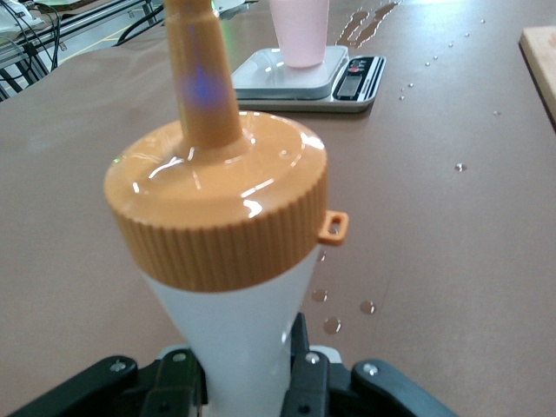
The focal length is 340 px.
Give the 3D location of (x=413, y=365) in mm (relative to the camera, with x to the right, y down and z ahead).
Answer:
(76, 88, 189)

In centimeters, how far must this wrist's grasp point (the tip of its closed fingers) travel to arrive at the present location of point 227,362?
6.2

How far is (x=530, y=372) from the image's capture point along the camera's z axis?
178mm

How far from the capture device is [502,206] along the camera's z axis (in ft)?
0.871

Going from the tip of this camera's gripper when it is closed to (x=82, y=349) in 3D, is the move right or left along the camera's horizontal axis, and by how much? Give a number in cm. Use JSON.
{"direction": "left", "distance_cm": 12.4}

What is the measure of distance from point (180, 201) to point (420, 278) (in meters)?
0.204

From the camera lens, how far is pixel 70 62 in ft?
2.530

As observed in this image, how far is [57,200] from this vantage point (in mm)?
368

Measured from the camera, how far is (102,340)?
0.231 meters

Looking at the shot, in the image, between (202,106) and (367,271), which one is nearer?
(202,106)

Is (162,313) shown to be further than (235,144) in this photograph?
Yes

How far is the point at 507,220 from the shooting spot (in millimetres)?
255

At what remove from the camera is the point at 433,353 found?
0.192 m

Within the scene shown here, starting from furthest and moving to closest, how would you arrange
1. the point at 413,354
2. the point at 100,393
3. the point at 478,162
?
1. the point at 478,162
2. the point at 413,354
3. the point at 100,393

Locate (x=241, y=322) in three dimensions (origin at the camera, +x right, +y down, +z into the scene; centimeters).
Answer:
(-1.0, 3.0, 8.8)

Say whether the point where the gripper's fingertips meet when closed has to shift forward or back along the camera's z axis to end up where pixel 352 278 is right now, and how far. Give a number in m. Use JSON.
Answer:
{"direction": "forward", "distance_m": 0.074}

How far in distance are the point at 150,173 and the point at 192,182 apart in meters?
0.011

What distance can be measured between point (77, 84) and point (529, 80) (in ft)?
2.447

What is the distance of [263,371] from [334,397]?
0.077 ft

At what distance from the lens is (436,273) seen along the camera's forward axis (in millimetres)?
230

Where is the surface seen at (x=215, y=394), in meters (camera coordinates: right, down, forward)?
(-0.023, 0.067, 0.120)

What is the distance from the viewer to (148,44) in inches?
31.10

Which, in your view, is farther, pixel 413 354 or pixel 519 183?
pixel 519 183

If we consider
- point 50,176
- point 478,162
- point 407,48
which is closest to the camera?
point 478,162

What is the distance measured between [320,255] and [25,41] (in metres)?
1.529

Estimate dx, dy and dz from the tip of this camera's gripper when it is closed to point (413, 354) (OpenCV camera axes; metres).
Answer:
(0.088, 0.024, 0.030)

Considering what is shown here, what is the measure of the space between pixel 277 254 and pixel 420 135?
328mm
